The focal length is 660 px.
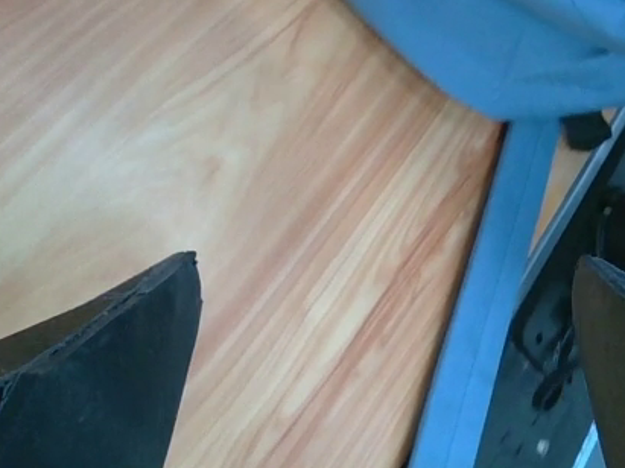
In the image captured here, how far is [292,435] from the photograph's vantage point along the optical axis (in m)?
0.288

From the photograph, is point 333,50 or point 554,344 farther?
point 554,344

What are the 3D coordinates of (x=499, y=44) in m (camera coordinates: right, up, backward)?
(0.084, 0.085, -0.282)

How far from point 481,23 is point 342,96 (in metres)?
0.068

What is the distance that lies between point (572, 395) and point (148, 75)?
29.8 cm

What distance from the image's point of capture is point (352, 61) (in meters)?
0.290

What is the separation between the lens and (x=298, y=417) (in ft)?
0.949

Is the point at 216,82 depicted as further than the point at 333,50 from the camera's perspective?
No

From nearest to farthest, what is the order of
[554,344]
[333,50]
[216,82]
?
[216,82] < [333,50] < [554,344]

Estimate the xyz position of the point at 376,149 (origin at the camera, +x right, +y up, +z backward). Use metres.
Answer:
(0.030, 0.039, -0.301)

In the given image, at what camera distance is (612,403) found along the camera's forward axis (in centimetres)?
11.9

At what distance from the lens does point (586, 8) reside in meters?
0.239

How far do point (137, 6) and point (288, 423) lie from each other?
176 mm

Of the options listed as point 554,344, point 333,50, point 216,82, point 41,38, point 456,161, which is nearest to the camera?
point 41,38

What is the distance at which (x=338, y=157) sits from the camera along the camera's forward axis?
29.0 cm

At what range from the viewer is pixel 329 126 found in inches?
11.29

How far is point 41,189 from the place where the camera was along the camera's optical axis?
0.227 metres

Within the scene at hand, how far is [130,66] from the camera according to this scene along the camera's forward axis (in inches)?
9.42

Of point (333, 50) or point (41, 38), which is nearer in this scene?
point (41, 38)

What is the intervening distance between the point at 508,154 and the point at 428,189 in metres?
0.056

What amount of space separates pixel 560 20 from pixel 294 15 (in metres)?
0.110

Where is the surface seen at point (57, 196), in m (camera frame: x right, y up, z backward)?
(-0.084, 0.013, -0.230)

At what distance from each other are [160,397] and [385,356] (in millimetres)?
195
